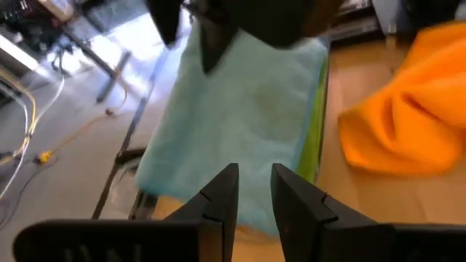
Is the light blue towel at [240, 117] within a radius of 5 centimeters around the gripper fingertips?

nope

